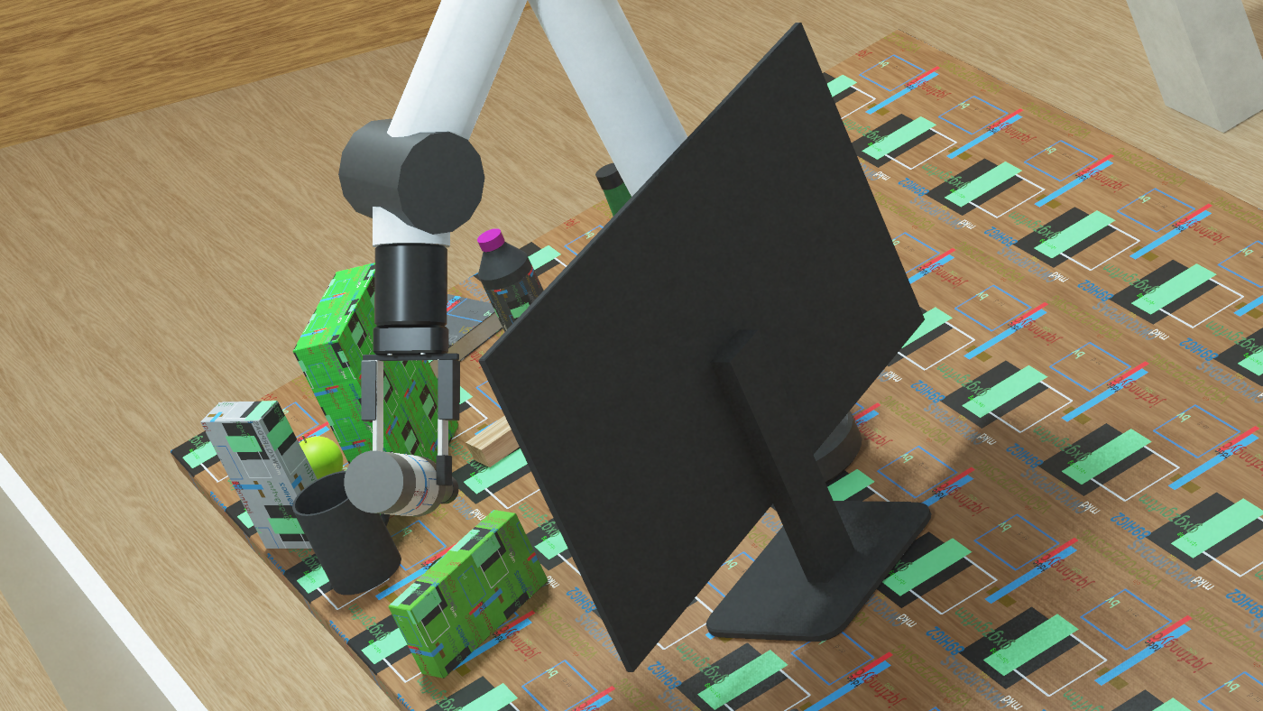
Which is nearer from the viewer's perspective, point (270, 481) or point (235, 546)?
point (270, 481)

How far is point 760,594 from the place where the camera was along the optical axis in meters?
4.084

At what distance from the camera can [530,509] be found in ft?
14.583

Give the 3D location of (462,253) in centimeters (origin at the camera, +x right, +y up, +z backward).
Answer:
(-30.9, 18.7, -741.6)

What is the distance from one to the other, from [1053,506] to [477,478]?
79.2cm

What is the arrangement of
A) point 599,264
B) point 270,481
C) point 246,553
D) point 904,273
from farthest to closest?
point 246,553
point 270,481
point 904,273
point 599,264

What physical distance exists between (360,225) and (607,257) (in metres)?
3.904

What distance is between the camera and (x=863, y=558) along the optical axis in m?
4.066

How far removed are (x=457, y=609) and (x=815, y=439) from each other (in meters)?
0.427

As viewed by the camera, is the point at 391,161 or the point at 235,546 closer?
the point at 391,161

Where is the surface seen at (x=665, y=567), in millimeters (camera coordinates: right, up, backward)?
(32, -204, -3896)

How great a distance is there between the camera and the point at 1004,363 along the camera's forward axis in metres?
4.312

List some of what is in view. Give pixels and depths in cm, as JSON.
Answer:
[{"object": "box", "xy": [468, 594], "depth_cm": 422.0}]

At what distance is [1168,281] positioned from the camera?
4.325 meters

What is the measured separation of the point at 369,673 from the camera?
14.153 ft

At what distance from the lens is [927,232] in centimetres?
463.9

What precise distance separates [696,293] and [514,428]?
29.5 centimetres

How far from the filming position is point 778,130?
159.02 inches
